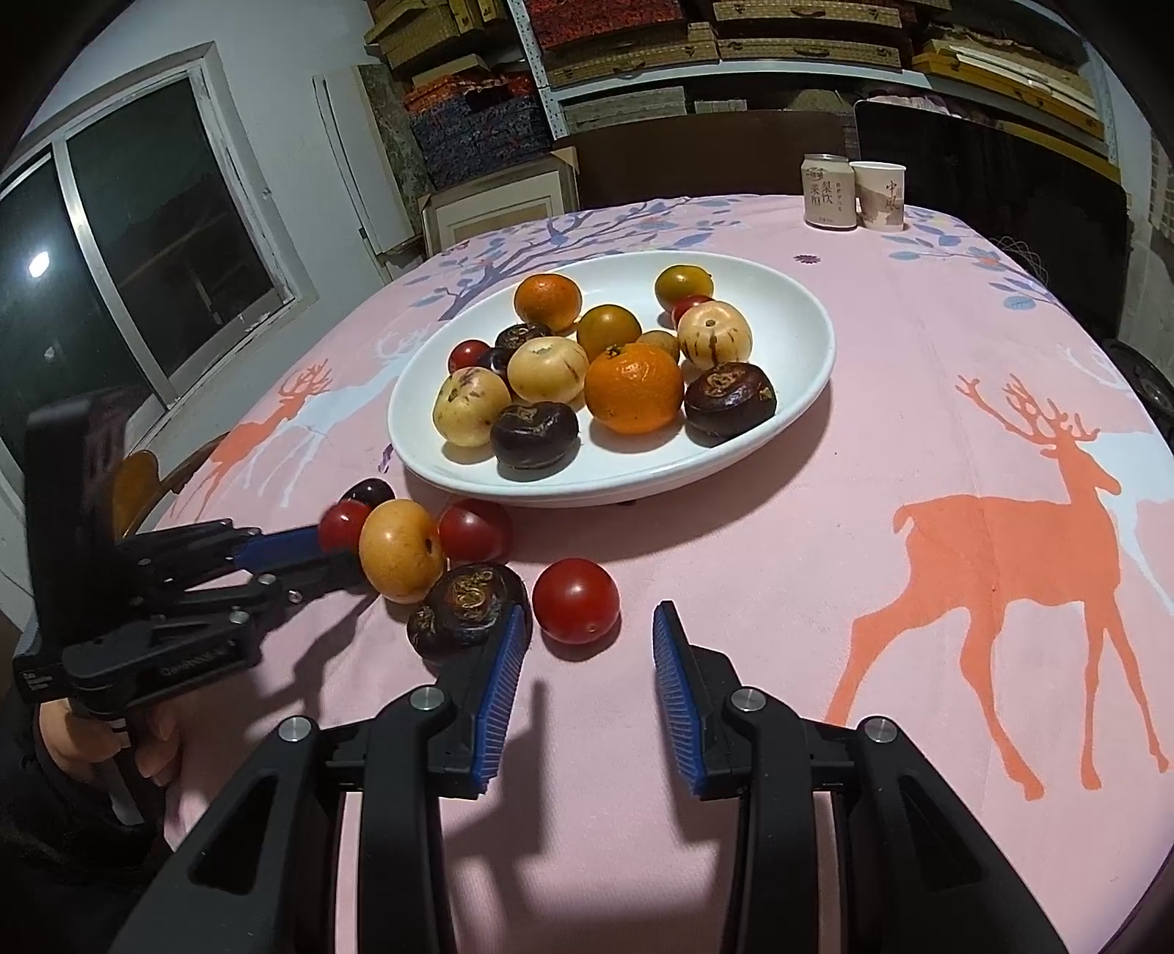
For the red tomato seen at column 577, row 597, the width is 2.9 cm.
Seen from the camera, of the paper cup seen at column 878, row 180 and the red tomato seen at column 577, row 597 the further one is the paper cup.
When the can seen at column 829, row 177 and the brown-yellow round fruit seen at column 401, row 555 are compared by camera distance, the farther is the can.
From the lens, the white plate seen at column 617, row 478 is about 15.6 cm away.
